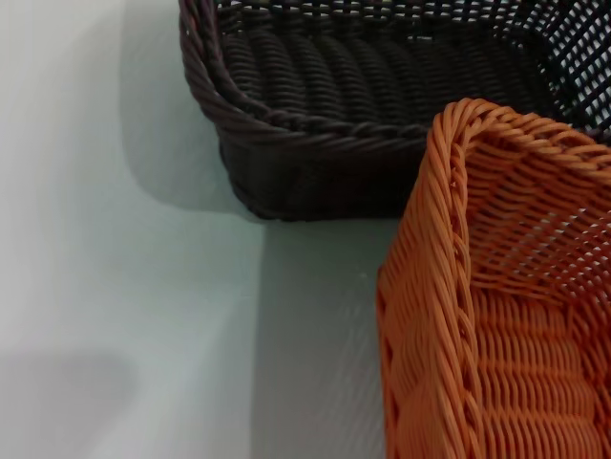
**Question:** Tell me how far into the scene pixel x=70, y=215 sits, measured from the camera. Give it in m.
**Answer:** 0.341 metres.

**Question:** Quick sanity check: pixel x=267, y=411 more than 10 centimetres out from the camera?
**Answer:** Yes.

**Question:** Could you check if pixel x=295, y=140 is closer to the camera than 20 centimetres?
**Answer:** No.

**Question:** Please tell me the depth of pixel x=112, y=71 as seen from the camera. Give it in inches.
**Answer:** 15.9 inches.

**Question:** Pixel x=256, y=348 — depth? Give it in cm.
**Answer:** 33.5 centimetres.

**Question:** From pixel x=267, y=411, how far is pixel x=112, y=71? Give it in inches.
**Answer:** 9.9 inches.

